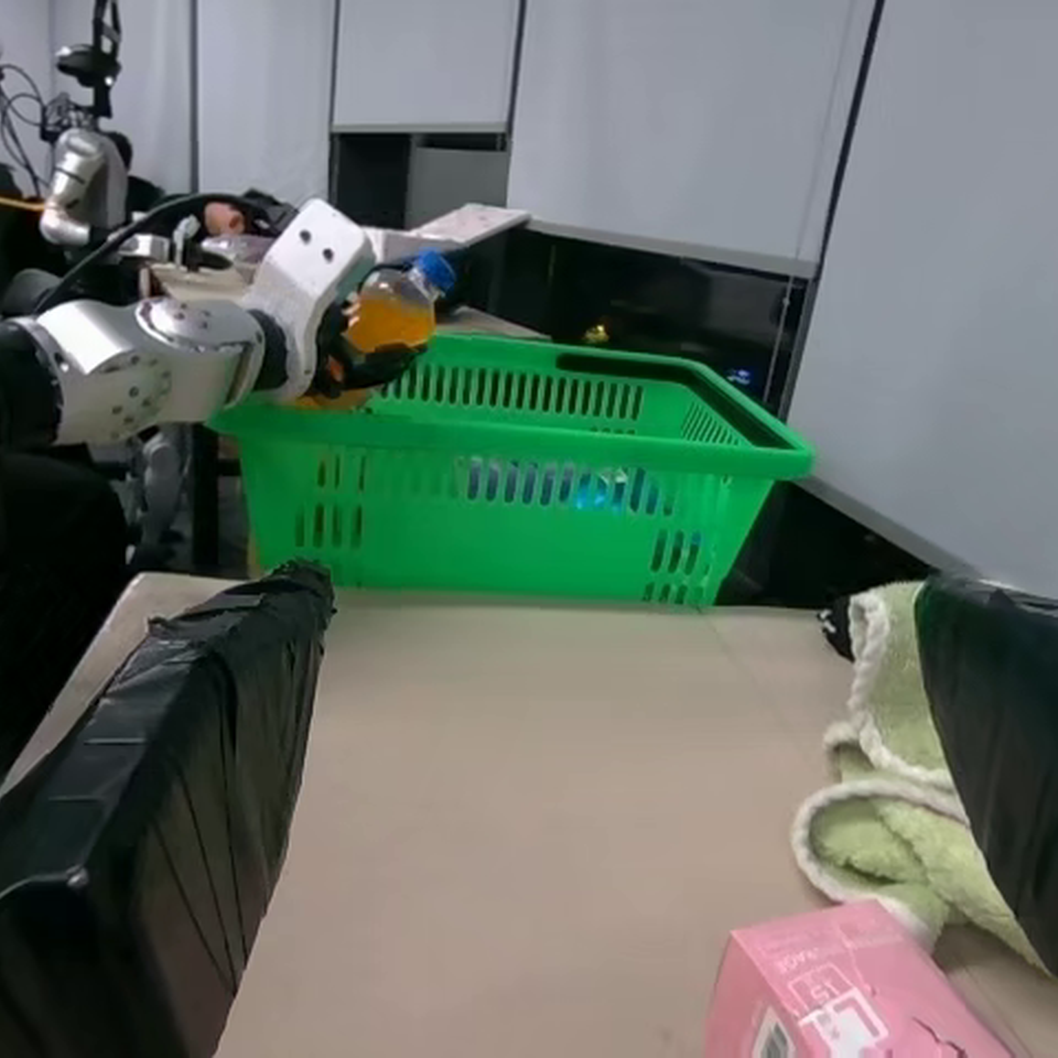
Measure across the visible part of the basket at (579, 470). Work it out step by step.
Actual size ≈ 35.3 cm
Edge pixels: (241, 452), (774, 481)
Size in pixels = √((774 - 241)² + (481 - 452)²) = 534 px
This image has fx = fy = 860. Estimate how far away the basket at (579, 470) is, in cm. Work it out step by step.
Distance from the camera = focal length · actual size / size in pixels = 860 · 35.3 / 534 = 56.9 cm
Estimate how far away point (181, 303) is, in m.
0.45
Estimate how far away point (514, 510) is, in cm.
57.8
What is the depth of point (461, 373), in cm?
78.8
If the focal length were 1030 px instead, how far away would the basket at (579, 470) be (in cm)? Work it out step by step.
Distance from the camera = focal length · actual size / size in pixels = 1030 · 35.3 / 534 = 68.1 cm
